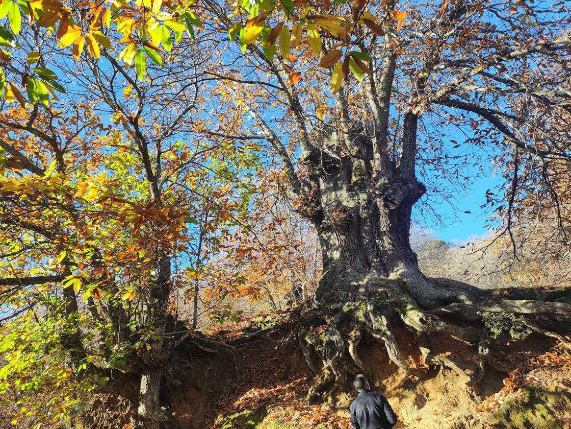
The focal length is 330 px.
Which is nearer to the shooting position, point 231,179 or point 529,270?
point 231,179

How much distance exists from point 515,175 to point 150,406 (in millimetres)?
8210

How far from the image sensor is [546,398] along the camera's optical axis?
4373 mm

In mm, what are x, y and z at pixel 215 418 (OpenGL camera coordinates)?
(-1375, -3989, -6401)

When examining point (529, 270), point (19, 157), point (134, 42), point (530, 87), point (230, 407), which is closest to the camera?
point (134, 42)

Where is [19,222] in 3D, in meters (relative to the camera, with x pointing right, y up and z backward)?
(-2.99, -0.09, -3.67)

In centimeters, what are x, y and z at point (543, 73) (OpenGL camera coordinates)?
(463, 252, -583)

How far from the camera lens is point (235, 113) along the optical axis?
784 centimetres

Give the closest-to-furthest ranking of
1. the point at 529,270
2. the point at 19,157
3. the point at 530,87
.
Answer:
the point at 19,157 → the point at 530,87 → the point at 529,270

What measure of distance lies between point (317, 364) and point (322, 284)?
163 centimetres

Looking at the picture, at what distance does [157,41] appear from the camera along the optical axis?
172cm

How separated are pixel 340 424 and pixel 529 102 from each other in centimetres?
592

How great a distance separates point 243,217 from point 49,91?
5.58 metres

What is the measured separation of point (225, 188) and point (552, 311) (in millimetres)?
6314

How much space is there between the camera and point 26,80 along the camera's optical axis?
6.28 feet

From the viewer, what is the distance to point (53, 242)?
13.4ft

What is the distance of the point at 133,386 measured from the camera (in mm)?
6951

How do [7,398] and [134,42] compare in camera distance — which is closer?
[134,42]

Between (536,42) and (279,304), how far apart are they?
13.7 m

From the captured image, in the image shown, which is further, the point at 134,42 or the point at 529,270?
the point at 529,270

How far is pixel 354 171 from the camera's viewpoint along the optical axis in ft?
25.8

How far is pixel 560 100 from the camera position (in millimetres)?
5480

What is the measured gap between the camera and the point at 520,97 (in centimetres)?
639
